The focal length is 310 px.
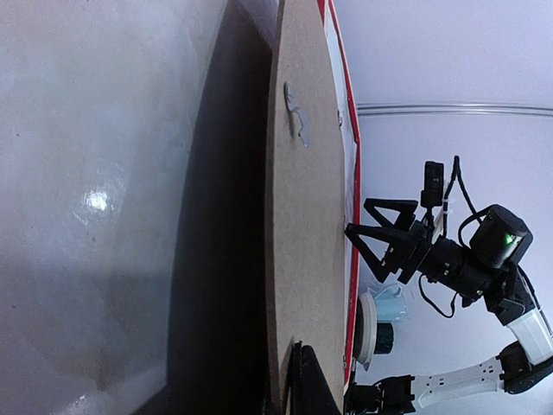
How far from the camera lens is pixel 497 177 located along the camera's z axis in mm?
750

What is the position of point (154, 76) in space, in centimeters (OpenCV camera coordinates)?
(-3.2, -3.4, 7.0)

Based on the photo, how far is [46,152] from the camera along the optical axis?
0.138 feet

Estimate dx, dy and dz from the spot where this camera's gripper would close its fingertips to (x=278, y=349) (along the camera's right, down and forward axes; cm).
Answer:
(-0.1, -1.2, -1.7)

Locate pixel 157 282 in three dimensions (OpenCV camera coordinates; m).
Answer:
(-0.031, 0.019, 0.074)

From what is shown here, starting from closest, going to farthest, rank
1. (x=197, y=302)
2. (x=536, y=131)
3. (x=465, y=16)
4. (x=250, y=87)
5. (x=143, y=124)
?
(x=143, y=124) → (x=197, y=302) → (x=250, y=87) → (x=465, y=16) → (x=536, y=131)

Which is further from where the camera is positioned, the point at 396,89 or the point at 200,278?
the point at 396,89

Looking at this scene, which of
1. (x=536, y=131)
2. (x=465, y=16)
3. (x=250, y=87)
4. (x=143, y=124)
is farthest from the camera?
(x=536, y=131)

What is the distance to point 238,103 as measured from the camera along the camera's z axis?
0.392 ft

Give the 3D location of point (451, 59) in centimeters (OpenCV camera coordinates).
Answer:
(43.2, -36.8, 60.9)

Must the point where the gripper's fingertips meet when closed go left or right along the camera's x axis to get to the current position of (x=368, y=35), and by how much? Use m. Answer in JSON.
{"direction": "right", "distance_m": 0.204}

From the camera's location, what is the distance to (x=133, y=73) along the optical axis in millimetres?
62

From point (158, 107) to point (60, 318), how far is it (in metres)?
0.056

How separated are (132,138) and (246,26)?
0.303 feet

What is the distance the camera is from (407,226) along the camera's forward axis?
1.283ft

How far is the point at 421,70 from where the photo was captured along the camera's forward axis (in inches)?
26.85

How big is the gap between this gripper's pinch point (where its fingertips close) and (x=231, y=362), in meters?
0.028

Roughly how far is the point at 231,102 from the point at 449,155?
0.892m

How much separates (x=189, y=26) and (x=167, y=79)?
2.3cm

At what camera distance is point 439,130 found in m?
0.836

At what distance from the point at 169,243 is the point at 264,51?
4.54 inches

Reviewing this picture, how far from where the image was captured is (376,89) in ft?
2.631

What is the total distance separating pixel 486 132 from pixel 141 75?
101.5cm

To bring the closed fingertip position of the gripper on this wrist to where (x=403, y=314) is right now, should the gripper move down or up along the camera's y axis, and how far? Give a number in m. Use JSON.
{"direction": "down", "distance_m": 0.228}

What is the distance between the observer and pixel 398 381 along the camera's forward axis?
0.552 m

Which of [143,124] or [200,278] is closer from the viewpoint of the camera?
[143,124]

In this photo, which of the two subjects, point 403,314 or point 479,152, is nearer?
point 403,314
